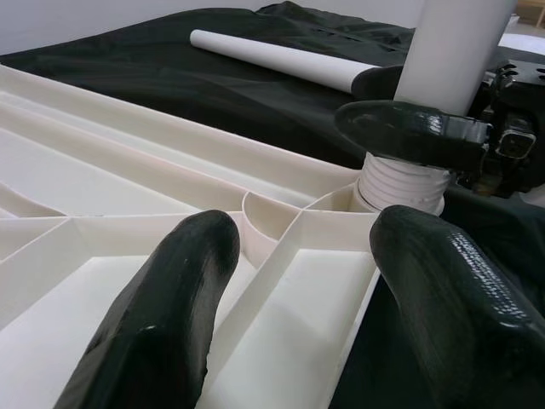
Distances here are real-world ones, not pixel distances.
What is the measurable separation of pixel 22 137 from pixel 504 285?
0.320m

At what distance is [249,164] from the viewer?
244mm

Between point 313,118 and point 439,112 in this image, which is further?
point 313,118

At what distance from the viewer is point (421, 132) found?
0.161m

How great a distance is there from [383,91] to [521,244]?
12.2cm

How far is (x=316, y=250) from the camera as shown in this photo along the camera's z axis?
18.5 cm

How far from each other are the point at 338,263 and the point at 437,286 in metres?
0.110

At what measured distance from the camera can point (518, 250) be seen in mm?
201

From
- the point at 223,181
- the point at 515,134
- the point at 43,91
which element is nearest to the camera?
the point at 515,134

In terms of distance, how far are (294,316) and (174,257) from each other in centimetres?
9.8

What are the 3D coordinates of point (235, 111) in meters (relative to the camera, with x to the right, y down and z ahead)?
(-0.035, -0.083, 0.311)

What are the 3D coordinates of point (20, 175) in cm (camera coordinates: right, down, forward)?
(-17.2, -1.9, 23.3)

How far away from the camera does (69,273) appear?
0.172 meters

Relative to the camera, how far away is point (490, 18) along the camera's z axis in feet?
0.486

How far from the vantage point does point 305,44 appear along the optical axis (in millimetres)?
463

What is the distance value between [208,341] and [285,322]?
0.082m

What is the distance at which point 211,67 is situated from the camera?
0.402 meters

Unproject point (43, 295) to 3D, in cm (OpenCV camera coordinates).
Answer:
(-10.9, 4.3, 16.2)

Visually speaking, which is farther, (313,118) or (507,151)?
(313,118)

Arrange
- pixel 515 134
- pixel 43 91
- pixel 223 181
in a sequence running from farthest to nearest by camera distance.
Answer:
pixel 43 91 → pixel 223 181 → pixel 515 134

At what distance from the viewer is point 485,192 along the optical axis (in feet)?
0.559

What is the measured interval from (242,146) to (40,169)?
142mm
